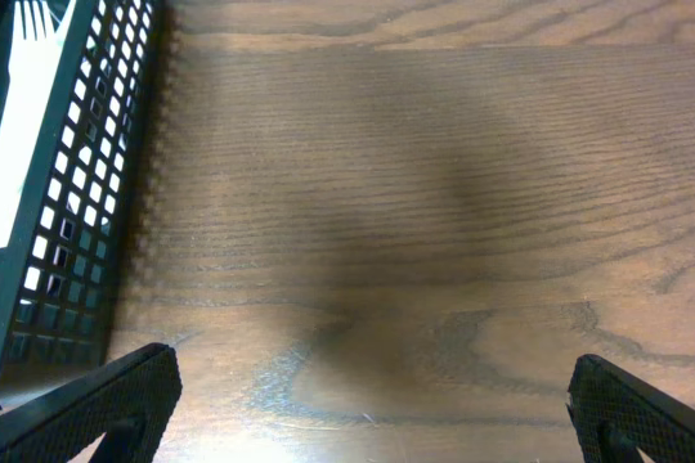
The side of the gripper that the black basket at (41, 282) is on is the left.
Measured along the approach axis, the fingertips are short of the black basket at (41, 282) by 7.3 cm.
